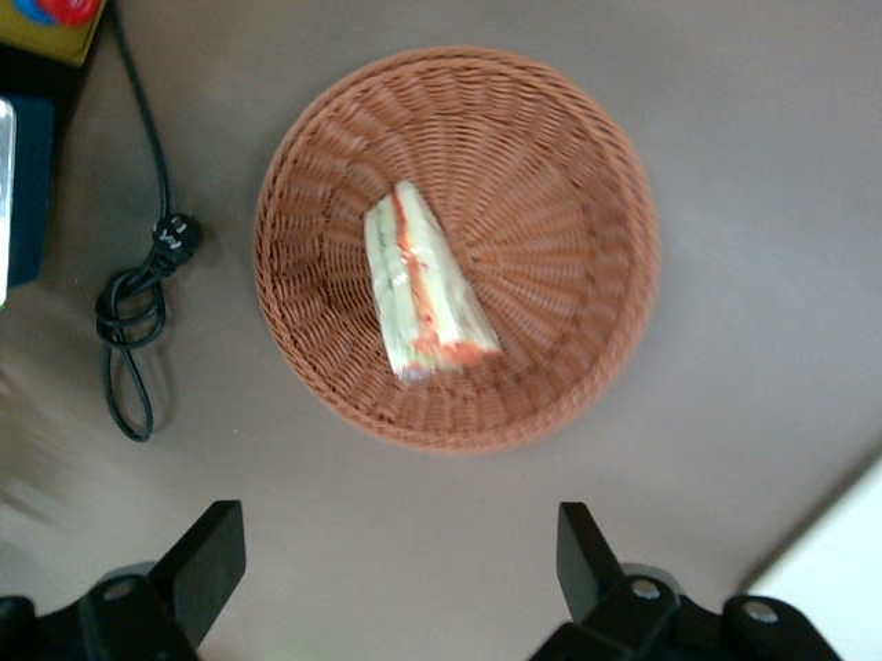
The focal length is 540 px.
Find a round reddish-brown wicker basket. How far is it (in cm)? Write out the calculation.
Pixel: (594, 167)
Endpoints: (456, 47), (456, 450)
Span in pixels = 450 - 47 = 403 px
True span: about 29.0 cm
Distance = focal length * true span / span in pixels = 540 * 29.0 / 403 = 38.9 cm
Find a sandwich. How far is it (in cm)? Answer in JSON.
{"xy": [426, 291], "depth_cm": 34.2}
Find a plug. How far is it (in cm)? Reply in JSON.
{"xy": [177, 237], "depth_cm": 43.8}
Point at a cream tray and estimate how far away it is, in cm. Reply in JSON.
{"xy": [845, 568], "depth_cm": 45.7}
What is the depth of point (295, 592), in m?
0.543
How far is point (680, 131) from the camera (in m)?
0.393
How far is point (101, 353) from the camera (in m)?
0.502
